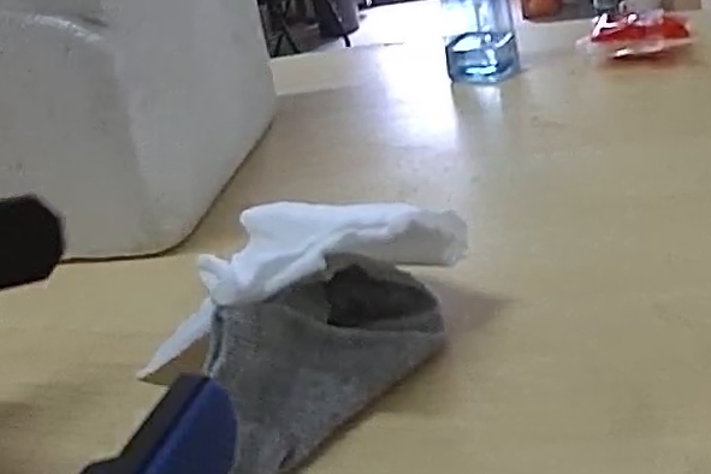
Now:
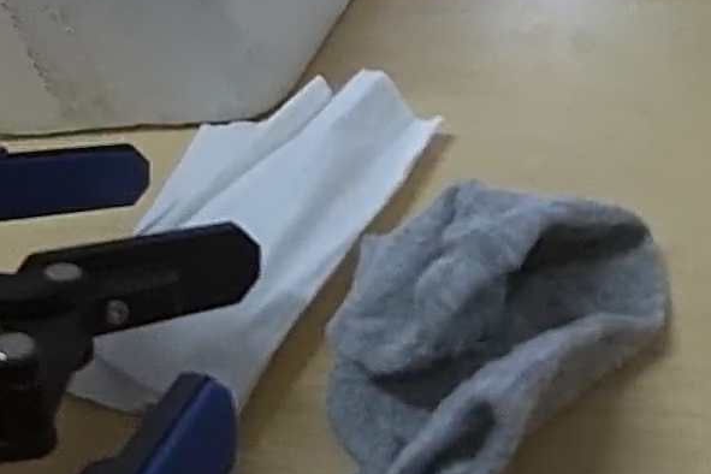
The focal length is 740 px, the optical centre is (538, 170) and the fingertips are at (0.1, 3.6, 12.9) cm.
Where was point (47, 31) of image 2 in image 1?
[4, 179]
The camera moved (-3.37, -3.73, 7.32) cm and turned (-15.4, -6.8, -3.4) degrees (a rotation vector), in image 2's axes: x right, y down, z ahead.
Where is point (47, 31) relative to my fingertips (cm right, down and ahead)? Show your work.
Match in image 1: (4, 179)
Lens distortion: too large to triangulate
Depth ~ 22.9 cm
Right of the camera ~ -18.4 cm
Down from the camera ~ -5.2 cm
From the fingertips = (right, down, depth) - fingertips = (-18.4, -5.2, 22.9) - (0.1, 3.6, 12.9) = (-18.5, -8.8, 10.0) cm
Between the fingers? no
